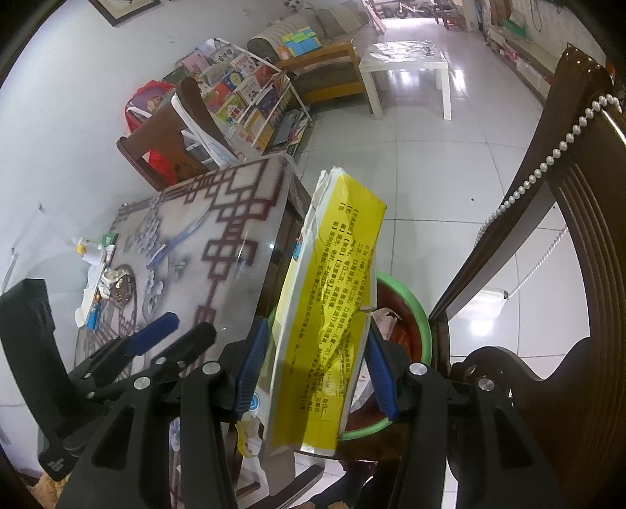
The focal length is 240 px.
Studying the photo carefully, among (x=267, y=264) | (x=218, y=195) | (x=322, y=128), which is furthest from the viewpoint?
(x=322, y=128)

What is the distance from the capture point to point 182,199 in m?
0.496

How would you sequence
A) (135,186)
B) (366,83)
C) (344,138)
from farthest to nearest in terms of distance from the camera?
(344,138), (366,83), (135,186)

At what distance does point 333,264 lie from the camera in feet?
0.296

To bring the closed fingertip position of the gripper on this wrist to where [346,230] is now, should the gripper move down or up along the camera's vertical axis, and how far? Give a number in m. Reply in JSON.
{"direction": "up", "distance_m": 0.050}

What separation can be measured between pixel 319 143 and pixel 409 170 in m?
0.686

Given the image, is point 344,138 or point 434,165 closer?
point 434,165

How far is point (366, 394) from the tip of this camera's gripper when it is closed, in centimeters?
23.4

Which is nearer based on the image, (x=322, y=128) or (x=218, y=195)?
(x=218, y=195)

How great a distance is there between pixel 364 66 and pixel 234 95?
791 millimetres

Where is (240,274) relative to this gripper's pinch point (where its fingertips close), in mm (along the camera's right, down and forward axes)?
(-102, -22, 197)

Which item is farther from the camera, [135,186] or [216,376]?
[135,186]

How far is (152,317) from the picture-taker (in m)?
0.375

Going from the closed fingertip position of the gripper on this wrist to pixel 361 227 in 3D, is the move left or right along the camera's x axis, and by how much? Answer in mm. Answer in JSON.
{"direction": "right", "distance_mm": 18}

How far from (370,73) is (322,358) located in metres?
1.639

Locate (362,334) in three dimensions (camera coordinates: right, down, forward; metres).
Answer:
(0.021, 0.029, 0.095)

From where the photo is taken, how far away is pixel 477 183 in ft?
3.216

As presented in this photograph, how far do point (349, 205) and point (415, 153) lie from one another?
1.397m

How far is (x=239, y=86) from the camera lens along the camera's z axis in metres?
1.081

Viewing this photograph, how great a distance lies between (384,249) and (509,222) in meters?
0.926

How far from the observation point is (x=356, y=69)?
1.149 meters

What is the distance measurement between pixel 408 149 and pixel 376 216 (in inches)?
55.91

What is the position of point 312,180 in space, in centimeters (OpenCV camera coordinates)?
(-0.4, -51.1, 141.2)

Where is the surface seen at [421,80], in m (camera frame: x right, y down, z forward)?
(0.959, -1.619, 1.494)

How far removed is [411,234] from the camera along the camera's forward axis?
1036 mm

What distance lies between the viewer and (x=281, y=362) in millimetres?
90

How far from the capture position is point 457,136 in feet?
3.728
